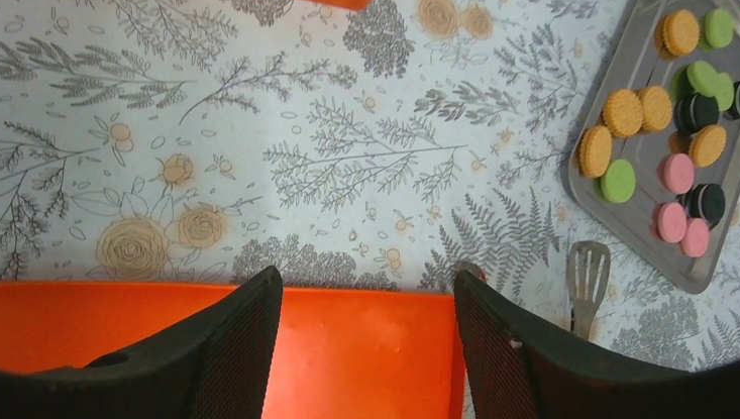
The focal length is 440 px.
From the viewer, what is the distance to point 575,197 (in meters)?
0.416

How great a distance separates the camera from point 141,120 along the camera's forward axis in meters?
0.272

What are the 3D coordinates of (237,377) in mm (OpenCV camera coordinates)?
(-31, 39, 100)

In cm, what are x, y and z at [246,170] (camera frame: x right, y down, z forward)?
(-8.3, -2.6, 29.6)

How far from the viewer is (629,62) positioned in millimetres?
455

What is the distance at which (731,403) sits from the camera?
1.52 inches

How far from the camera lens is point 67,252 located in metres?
0.253

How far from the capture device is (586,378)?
0.059 meters

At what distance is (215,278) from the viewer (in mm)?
286

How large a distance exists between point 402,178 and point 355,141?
0.047 meters

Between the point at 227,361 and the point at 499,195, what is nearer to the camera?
the point at 227,361

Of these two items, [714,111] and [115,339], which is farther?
[714,111]

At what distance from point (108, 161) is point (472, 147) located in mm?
270

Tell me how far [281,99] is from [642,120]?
0.371 meters

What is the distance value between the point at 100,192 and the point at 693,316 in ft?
1.980

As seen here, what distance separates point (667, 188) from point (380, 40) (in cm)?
36.9

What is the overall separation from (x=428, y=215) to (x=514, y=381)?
0.876 feet

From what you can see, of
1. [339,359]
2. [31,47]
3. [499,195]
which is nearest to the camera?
[31,47]

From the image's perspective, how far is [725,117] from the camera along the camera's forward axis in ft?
1.728

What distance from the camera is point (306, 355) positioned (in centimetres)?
30.9

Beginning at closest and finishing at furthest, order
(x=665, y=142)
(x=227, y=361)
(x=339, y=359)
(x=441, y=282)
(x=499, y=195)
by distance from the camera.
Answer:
(x=227, y=361), (x=339, y=359), (x=441, y=282), (x=499, y=195), (x=665, y=142)

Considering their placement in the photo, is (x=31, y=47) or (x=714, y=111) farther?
(x=714, y=111)

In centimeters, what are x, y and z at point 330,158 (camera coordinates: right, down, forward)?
(-2.9, -3.7, 32.0)
